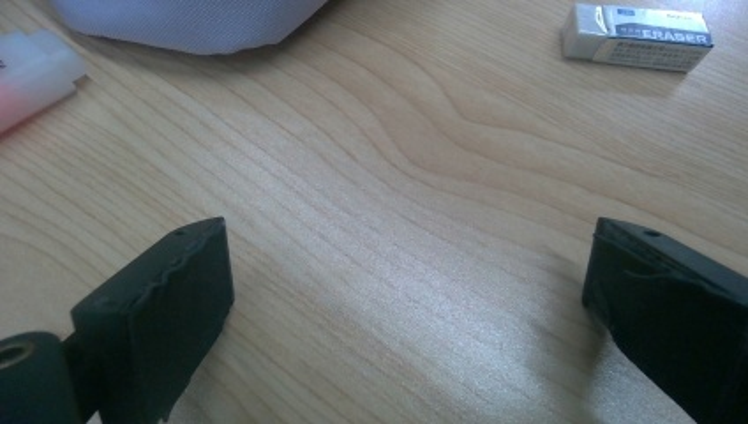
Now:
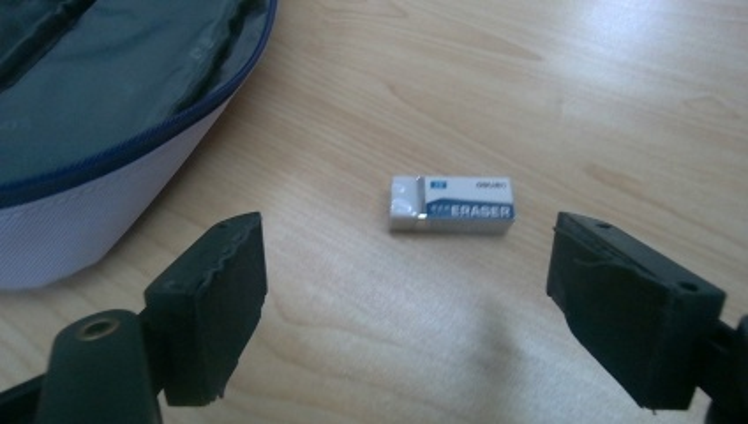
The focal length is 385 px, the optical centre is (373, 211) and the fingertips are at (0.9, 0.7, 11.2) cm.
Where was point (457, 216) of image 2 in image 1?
[650, 38]
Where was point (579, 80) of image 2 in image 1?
out of view
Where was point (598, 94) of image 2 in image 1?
out of view
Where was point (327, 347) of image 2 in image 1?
[511, 144]
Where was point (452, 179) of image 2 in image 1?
[640, 10]
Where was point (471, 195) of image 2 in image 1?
[663, 23]
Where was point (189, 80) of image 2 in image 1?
out of view
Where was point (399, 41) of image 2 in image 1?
out of view
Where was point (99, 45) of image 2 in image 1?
out of view
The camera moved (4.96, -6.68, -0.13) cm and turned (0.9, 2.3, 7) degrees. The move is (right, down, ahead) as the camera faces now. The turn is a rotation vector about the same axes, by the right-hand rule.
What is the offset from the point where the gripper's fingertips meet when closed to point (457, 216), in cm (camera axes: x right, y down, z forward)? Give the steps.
In image 1: (650, 38)
Lens distortion: small
Corrected for the turn = (650, 38) rotated by (-0.9, -2.3, -7) degrees = (604, 19)
Disparity in y = 19 - 216 = -197 px
Pixels from centre = 19 - 211 = -192 px
Depth = (focal length · move down - pixels from centre · move ahead) / disparity = (385 · (-6.68) - (-192) · (-0.13)) / (-197) = (-2571.8 - 24.96) / (-197) = -2596.76 / (-197) = 13.2 cm
Right of the camera = (x - centre x) · depth / focal length = (457 - 373) · 13.2 / 385 = 2.9 cm
Down from the camera = (y - centre y) · depth / focal length = (216 - 211) · 13.2 / 385 = 0.2 cm
From the fingertips = (right, down, depth) - fingertips = (2.9, 0.2, 13.2) - (0.9, 0.7, 11.2) = (2.0, -0.5, 2.0) cm
Between the fingers? no
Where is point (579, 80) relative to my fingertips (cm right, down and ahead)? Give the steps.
In image 1: out of view, so can't triangulate
Depth ≈ 17.5 cm
Right of the camera = (x - centre x) · depth / focal length = (579 - 373) · 17.5 / 385 = 9.4 cm
Down from the camera = (y - centre y) · depth / focal length = (80 - 211) · 17.5 / 385 = -6.0 cm
From the fingertips = (right, down, depth) - fingertips = (9.4, -6.0, 17.5) - (0.9, 0.7, 11.2) = (8.5, -6.7, 6.3) cm
Between the fingers? no
